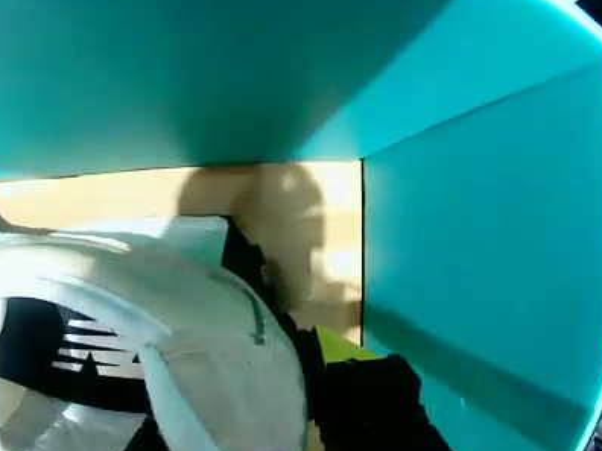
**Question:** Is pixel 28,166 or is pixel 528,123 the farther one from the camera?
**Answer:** pixel 28,166

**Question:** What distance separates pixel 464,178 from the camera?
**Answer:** 9 cm

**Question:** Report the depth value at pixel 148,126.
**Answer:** 8 cm

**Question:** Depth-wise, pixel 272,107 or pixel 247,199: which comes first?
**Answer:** pixel 272,107

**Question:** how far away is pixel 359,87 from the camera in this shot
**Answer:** 7 cm

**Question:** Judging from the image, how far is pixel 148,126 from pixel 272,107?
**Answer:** 4 cm

